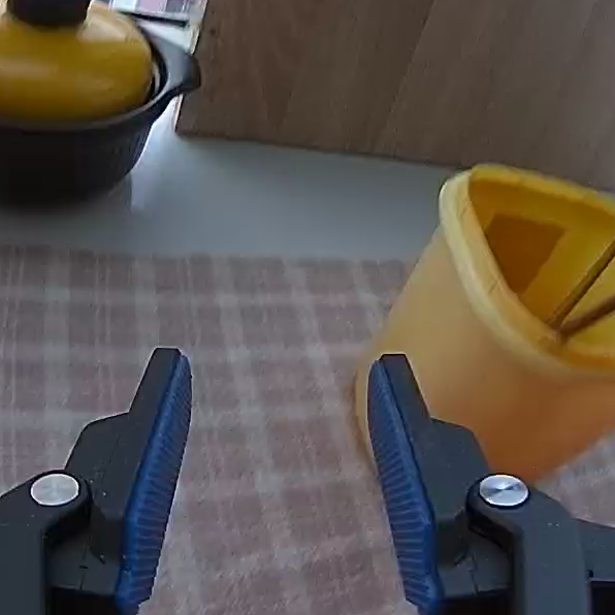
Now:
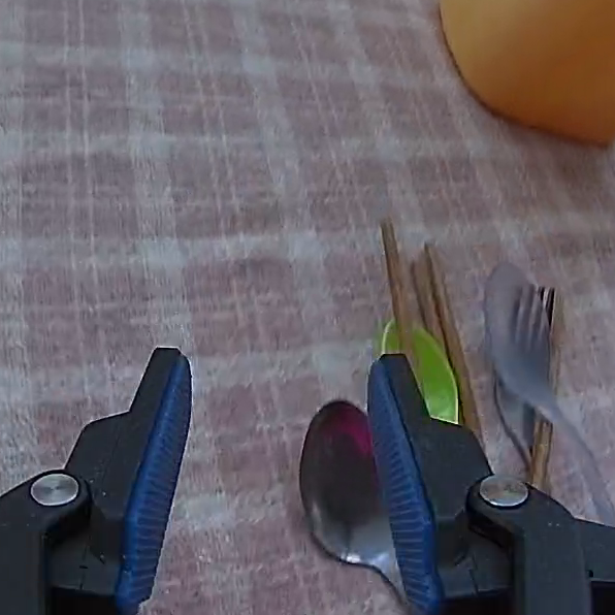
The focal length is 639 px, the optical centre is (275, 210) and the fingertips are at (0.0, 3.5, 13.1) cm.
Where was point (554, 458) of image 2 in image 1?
out of view
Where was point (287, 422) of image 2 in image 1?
out of view
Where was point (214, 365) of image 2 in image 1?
out of view
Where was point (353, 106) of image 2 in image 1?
[255, 520]
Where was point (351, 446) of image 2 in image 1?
out of view
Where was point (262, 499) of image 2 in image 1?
out of view
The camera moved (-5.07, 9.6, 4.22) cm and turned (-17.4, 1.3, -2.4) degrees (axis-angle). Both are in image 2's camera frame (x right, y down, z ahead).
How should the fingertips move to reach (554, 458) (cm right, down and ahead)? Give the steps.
Match in image 1: out of view, so can't triangulate
Depth by eye: about 20.3 cm
Right of the camera: about 10.1 cm
Down from the camera: about 9.0 cm
Offset = (right, down, depth) - fingertips = (10.1, 9.0, 20.3) - (0.0, 3.5, 13.1) = (10.1, 5.5, 7.2) cm
Between the fingers? no
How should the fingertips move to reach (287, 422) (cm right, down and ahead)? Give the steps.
Match in image 1: out of view, so can't triangulate
Depth by eye: about 17.7 cm
Right of the camera: about 0.3 cm
Down from the camera: about 6.1 cm
Offset = (right, down, depth) - fingertips = (0.3, 6.1, 17.7) - (0.0, 3.5, 13.1) = (0.3, 2.6, 4.6) cm
Between the fingers? no
